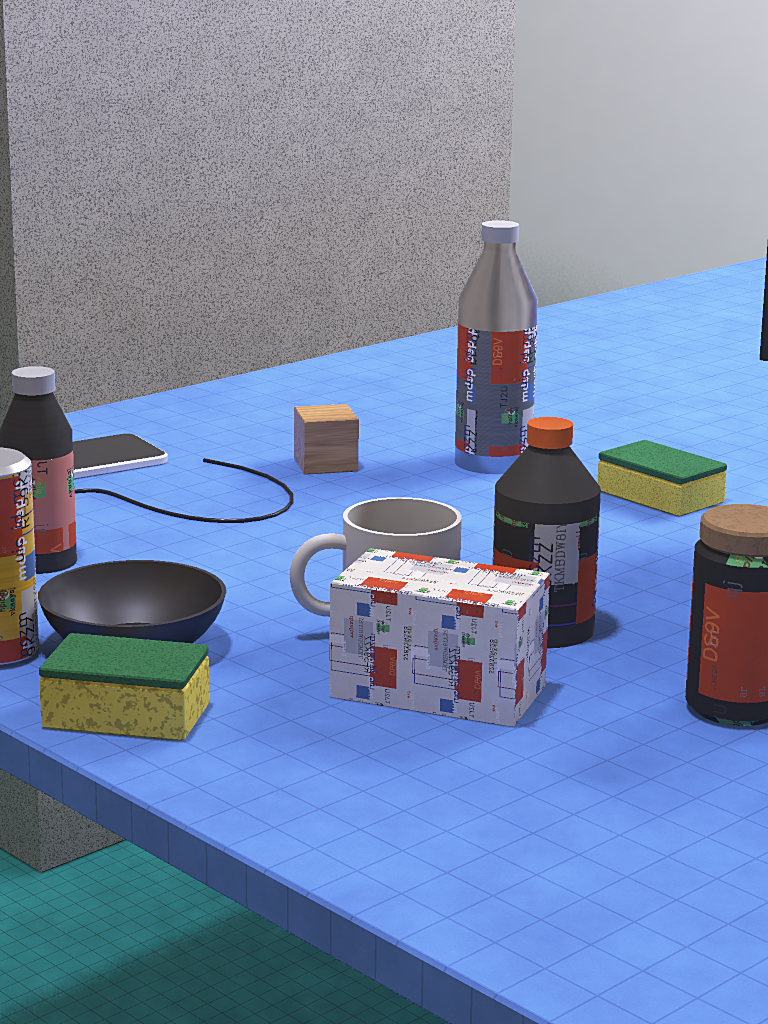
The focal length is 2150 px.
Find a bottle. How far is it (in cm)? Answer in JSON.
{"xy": [50, 464], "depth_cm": 151.8}
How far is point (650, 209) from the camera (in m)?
3.938
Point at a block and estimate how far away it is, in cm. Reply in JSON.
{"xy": [326, 439], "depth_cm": 176.3}
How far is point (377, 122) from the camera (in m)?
2.632
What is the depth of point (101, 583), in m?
1.450
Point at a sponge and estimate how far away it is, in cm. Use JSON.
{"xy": [124, 686], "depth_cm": 127.1}
